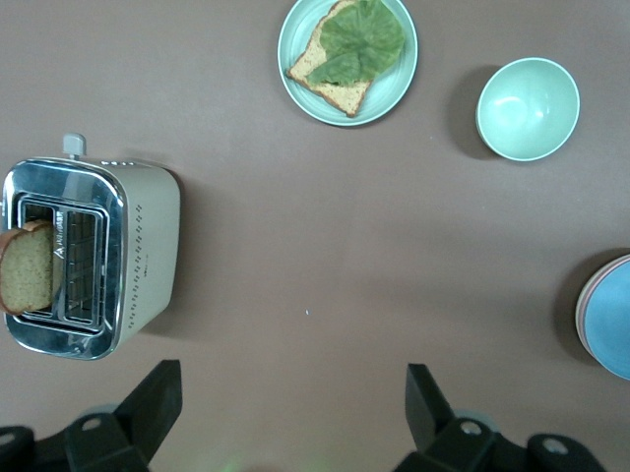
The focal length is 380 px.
If the hand keeps moving straight where it points, how far until the fingertips are level with the toaster at (94, 259)? A rough figure will do.
=> Around 32 cm.
Tell me whether the toaster at (94, 259) sits left of the fingers. Write 1 for yes and 0 for no.
=> 1
